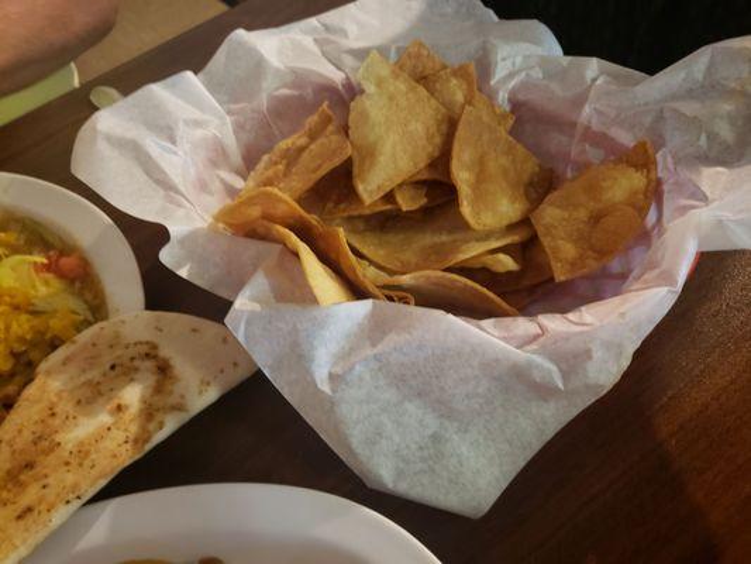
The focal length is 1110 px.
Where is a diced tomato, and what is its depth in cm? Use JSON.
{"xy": [66, 265], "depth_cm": 47.9}
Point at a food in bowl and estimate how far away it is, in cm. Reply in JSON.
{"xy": [434, 198], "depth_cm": 50.1}
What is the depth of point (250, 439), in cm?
44.1
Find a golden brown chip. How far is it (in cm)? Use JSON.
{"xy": [424, 238], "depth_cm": 48.3}
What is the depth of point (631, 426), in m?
0.437
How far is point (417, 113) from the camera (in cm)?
49.3
